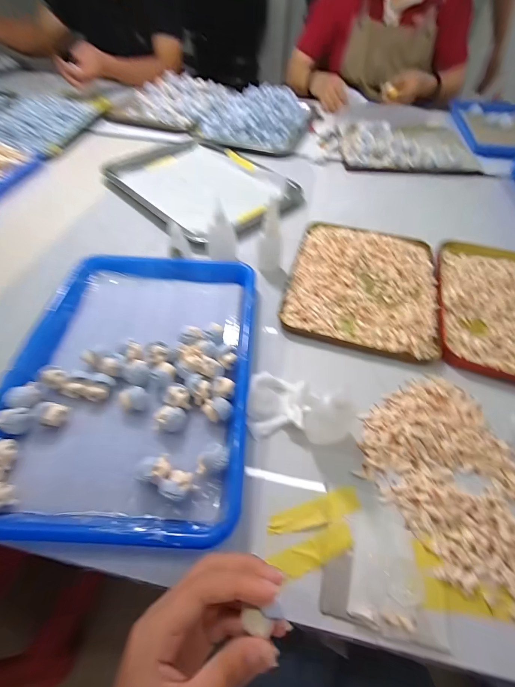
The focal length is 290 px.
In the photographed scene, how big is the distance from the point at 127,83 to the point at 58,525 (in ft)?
3.853

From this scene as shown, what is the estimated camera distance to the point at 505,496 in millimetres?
259

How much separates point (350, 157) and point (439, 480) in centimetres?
65.4

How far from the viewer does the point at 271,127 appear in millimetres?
683

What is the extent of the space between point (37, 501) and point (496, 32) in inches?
78.39

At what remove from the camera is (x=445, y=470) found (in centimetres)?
27.1

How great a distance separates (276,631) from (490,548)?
18.6cm

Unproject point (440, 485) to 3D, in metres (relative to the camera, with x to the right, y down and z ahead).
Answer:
(0.169, 0.131, 0.265)

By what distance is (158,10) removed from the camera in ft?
3.030

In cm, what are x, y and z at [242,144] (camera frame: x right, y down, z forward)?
(-3.5, -46.8, 67.7)

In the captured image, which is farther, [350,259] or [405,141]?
[405,141]

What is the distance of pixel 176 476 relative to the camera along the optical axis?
0.246 meters

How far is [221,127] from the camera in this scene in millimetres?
683

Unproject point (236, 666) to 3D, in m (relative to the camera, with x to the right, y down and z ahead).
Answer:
(-0.012, 0.177, 0.157)

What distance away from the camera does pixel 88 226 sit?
513 mm

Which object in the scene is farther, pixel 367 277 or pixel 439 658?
pixel 367 277

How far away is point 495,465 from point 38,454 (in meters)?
0.427

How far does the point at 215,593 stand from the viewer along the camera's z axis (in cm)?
16.3

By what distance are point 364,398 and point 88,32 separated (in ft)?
5.296

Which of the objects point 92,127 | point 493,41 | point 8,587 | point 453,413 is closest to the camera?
point 453,413

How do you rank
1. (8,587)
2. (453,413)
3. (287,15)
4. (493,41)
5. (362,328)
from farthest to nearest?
1. (287,15)
2. (493,41)
3. (8,587)
4. (362,328)
5. (453,413)

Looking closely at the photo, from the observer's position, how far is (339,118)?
0.792 m

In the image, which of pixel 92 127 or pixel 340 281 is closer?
pixel 340 281
